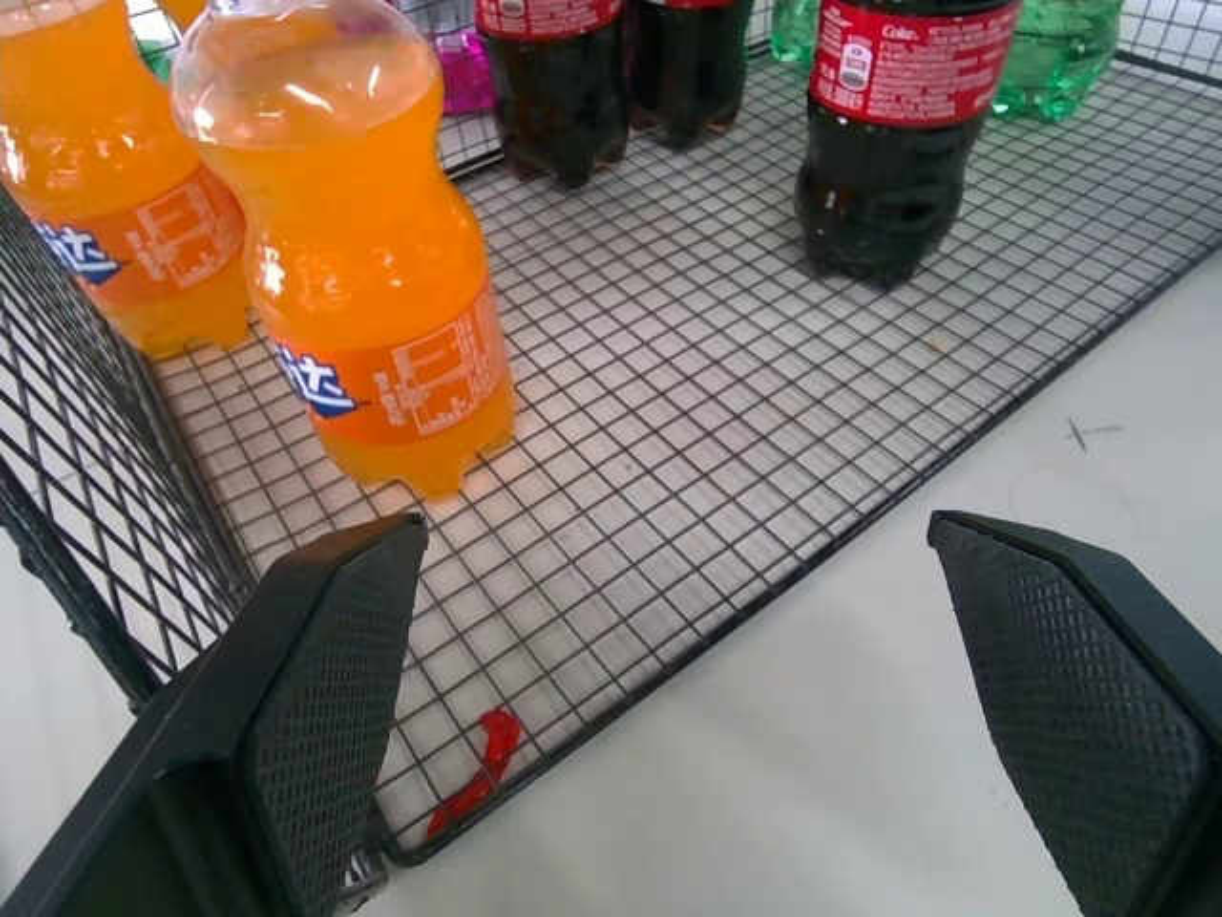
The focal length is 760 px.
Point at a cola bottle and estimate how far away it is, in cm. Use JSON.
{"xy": [905, 77], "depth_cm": 22.8}
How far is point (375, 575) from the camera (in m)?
0.087
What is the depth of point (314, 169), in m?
0.162
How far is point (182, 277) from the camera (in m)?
0.251
